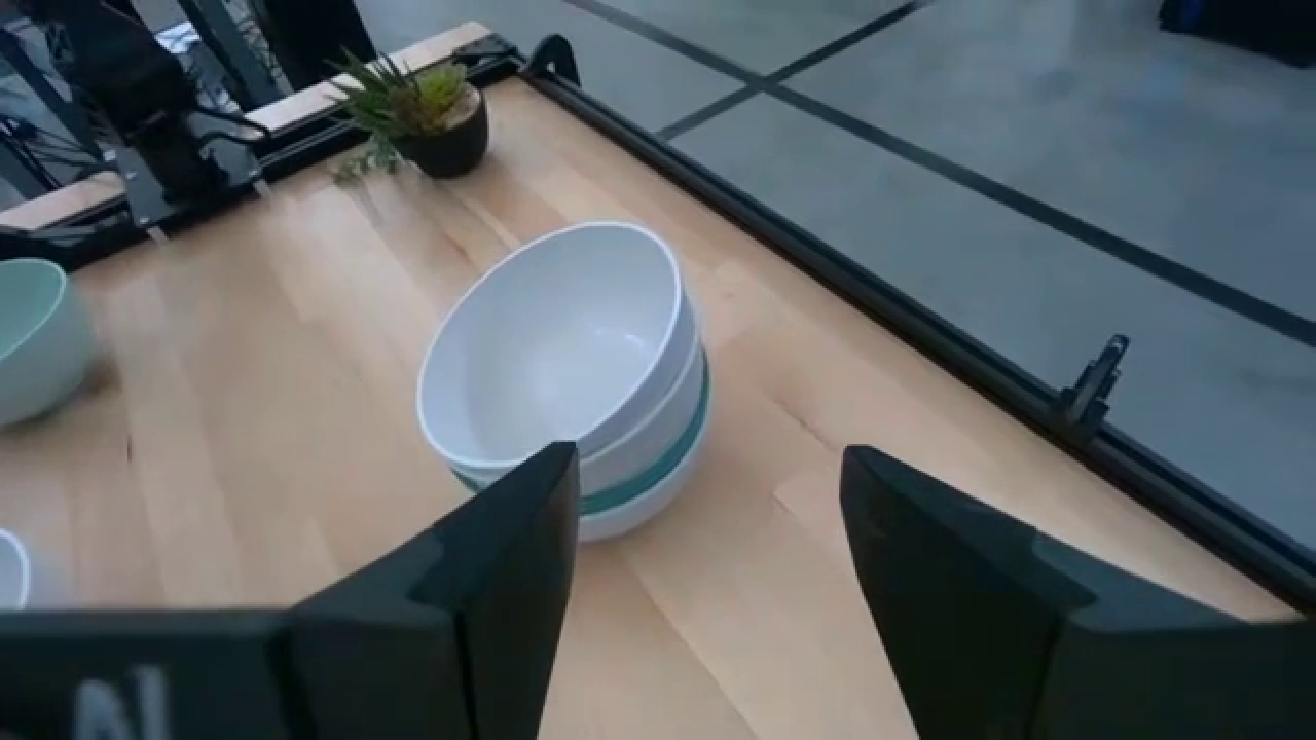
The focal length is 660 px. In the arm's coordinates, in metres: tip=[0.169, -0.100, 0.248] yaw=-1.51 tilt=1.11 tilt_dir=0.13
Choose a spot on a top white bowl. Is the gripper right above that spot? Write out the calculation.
Top white bowl: at (550, 368)
Spot straight below the gripper: below the image
Gap right in the image: about -0.100 m
Gap up in the image: about 0.201 m
Image right, in the arm's axes = (cos(yaw), sin(yaw)) = (cos(-1.51), sin(-1.51)) = (0.061, -0.998)
Image up, in the arm's axes = (-sin(yaw), cos(yaw)) = (0.998, 0.061)
Move = gap right * image right + gap up * image up = -0.100 * (0.061, -0.998) + 0.201 * (0.998, 0.061) = (0.194, 0.112) m
Goal = tip + move = (0.169, -0.100) + (0.194, 0.112) = (0.363, 0.012) m
Distance to move = sqrt(0.194^2 + 0.112^2) = 0.224 m
Lined up (within 0.02 m)? 0.224 >= 0.02, so no
